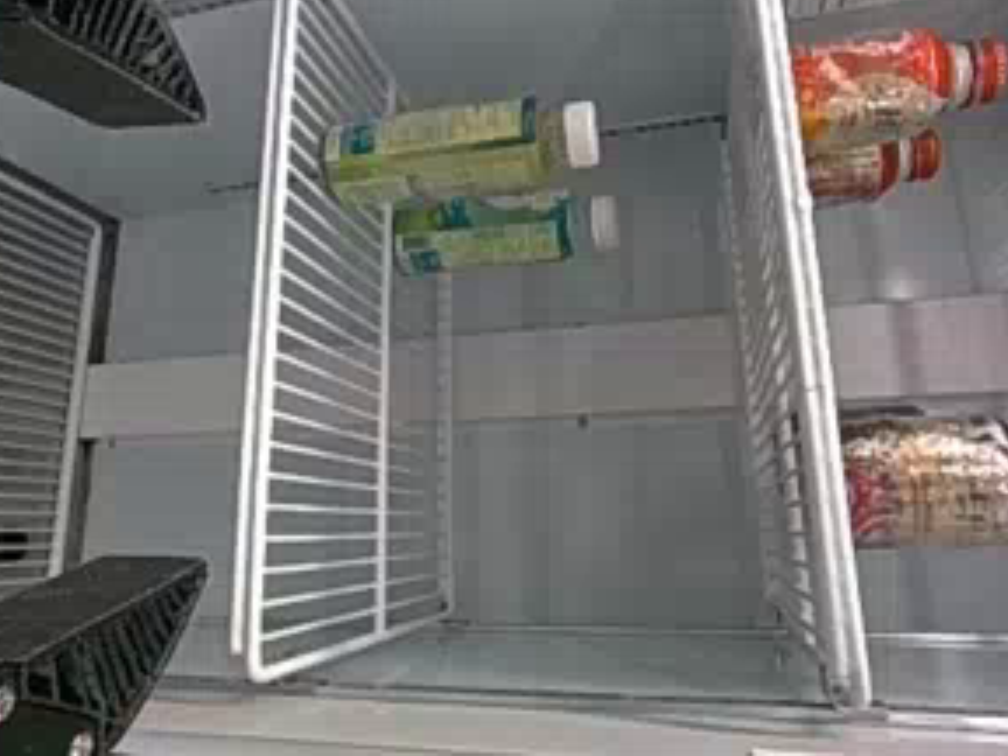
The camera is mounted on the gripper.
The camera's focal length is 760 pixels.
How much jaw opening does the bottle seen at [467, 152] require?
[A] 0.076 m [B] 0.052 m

B

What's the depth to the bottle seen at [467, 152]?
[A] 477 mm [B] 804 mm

A

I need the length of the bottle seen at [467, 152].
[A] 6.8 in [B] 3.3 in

A

